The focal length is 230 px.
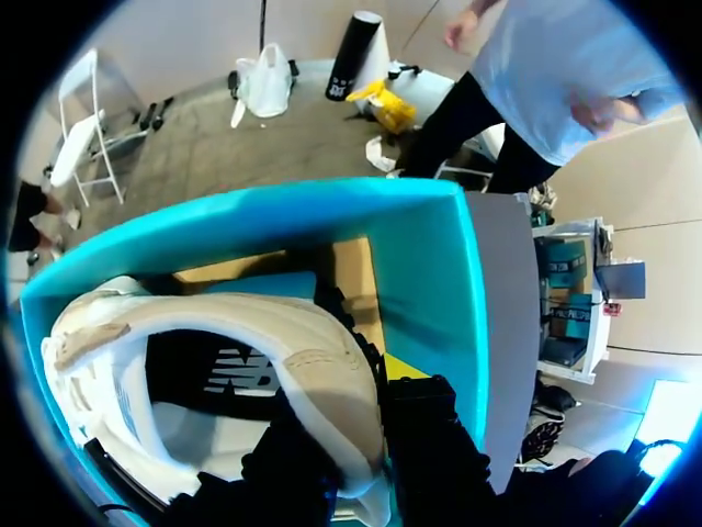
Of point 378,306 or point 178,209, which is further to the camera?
point 378,306

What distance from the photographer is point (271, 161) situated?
3.002ft

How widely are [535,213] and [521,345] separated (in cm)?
140.7

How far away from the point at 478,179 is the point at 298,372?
59.00 inches

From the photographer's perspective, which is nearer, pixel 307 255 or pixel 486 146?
pixel 307 255

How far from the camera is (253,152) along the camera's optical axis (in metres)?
0.89

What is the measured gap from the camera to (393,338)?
21.3 cm

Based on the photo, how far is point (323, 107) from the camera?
1003mm

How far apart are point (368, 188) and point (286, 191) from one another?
32mm

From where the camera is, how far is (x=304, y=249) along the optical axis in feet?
0.69

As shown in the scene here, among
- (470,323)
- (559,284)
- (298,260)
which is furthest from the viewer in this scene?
(559,284)

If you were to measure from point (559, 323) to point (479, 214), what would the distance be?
3.776 ft

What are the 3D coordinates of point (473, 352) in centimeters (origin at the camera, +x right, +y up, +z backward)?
(5.7, -4.5, -10.9)

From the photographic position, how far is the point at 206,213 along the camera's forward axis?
2.75 inches

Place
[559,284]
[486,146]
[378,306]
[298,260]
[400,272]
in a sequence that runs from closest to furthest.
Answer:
[400,272], [298,260], [378,306], [486,146], [559,284]

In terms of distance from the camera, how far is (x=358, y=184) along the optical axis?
8.9 centimetres

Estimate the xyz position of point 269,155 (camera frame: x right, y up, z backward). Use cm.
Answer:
(-45.4, 53.4, -91.3)

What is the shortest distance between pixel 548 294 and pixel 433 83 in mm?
1676

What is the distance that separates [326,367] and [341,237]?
0.468 ft

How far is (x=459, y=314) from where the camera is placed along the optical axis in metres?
0.12

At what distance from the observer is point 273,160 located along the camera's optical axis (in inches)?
36.17

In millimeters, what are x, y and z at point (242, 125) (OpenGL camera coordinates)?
(-621, 724, -870)

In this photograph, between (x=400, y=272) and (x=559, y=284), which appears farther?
(x=559, y=284)
